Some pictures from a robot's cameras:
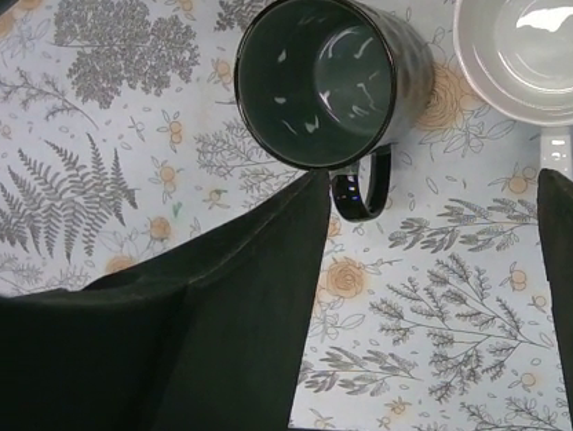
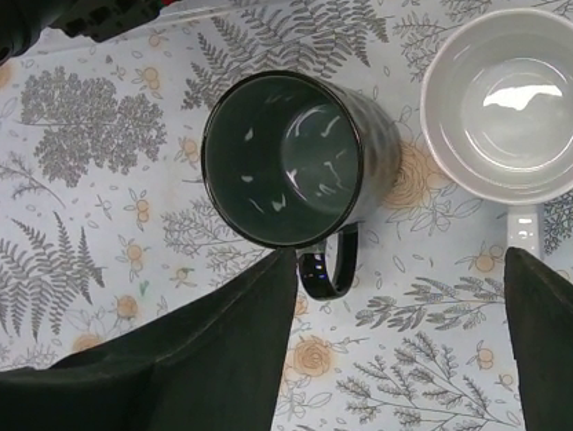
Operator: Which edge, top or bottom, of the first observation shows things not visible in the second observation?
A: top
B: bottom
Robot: B
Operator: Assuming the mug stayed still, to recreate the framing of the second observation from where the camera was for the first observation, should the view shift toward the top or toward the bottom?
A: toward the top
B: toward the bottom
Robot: A
